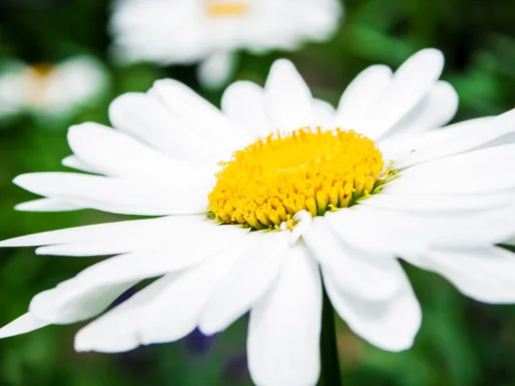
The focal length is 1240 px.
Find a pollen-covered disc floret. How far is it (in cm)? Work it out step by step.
Pixel: (296, 177)
Edge pixels: (208, 198), (382, 157)
Apparent size = sqrt((382 - 208)**2 + (198 - 157)**2) = 179 px
True size ~ 2.4 cm
Distance from the camera = focal length * true size / apparent size = 1240 * 2.4 / 179 = 16.6 cm
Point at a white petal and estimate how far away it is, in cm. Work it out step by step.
Pixel: (119, 193)
Edge pixels: (14, 181), (207, 202)
Apparent size = sqrt((207 - 14)**2 + (202 - 181)**2) = 194 px
True size ~ 2.6 cm
Distance from the camera = focal length * true size / apparent size = 1240 * 2.6 / 194 = 16.6 cm
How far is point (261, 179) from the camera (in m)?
0.163
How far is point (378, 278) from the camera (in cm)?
13.5
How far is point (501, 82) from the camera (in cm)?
24.9
